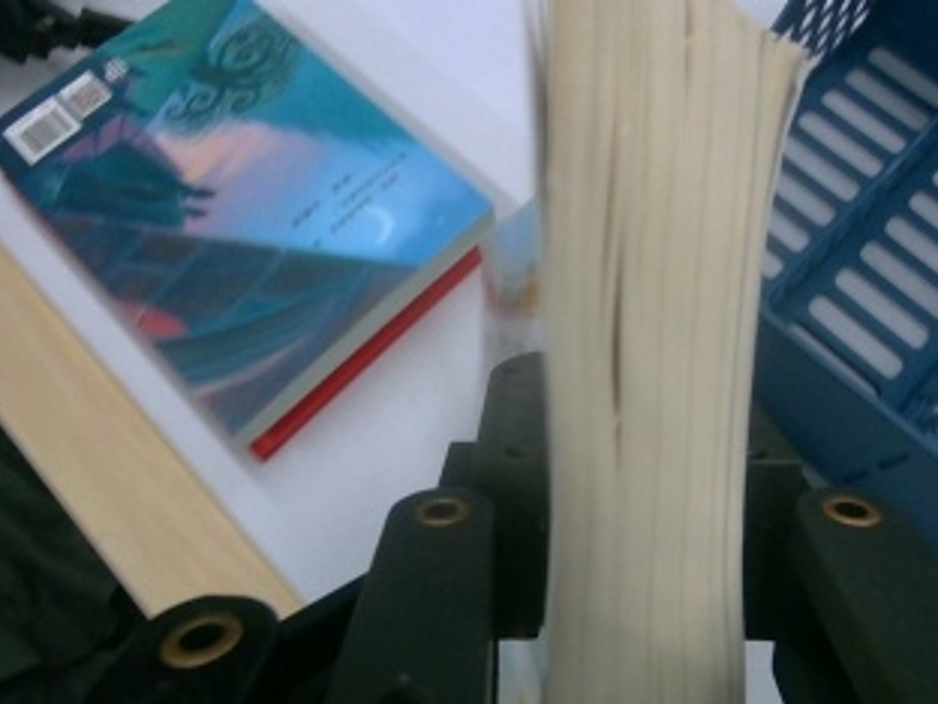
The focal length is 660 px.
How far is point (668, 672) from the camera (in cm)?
6.9
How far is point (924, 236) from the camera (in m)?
0.369
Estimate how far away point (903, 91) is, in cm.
40.1
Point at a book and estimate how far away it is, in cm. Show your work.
Pixel: (269, 227)
Edge pixels: (112, 307), (353, 84)
Size in pixels = sqrt((353 - 112)^2 + (307 - 84)^2) = 328 px
True size: about 16.9 cm
Depth = focal length * true size / size in pixels = 660 * 16.9 / 328 = 34.0 cm
